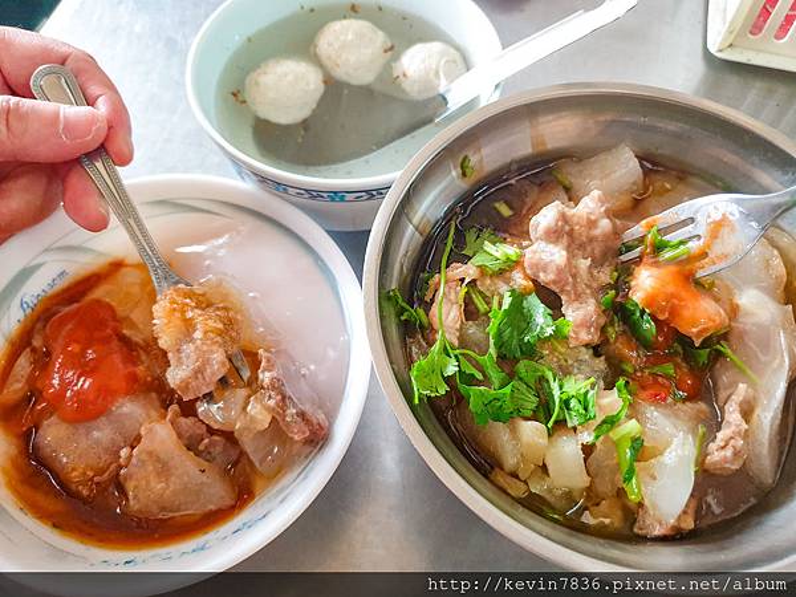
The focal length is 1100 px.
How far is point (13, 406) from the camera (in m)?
0.393
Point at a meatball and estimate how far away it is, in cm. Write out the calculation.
Pixel: (284, 90)
Endpoints: (246, 96), (323, 84)
Apparent size = sqrt((323 - 246)^2 + (96 - 84)^2) = 78 px
Actual size: about 3.2 cm
Depth = focal length * actual size / apparent size = 1100 * 3.2 / 78 = 45.1 cm
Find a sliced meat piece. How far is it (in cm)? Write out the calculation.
Pixel: (575, 260)
Endpoints: (568, 207), (583, 344)
Apparent size = sqrt((583 - 568)^2 + (344 - 207)^2) = 138 px
Actual size: about 4.6 cm
Depth = focal length * actual size / apparent size = 1100 * 4.6 / 138 = 36.7 cm
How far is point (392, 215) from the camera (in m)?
0.366
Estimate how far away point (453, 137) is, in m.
0.376
